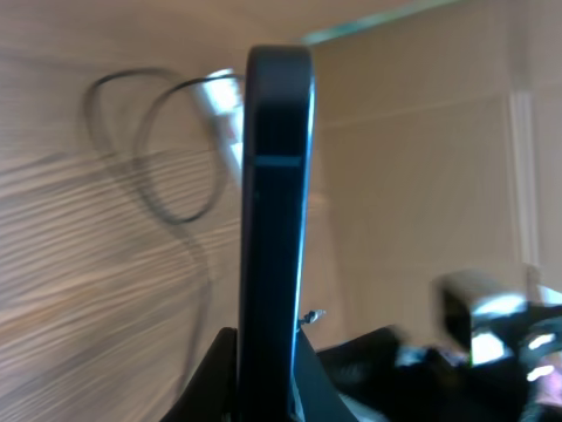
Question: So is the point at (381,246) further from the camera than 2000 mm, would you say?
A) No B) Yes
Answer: A)

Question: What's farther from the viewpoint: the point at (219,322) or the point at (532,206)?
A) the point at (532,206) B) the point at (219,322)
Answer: A)

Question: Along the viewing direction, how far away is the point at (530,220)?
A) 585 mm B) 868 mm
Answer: B)

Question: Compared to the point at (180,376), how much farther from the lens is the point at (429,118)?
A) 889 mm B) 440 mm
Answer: B)

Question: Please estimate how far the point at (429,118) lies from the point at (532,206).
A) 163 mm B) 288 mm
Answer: B)

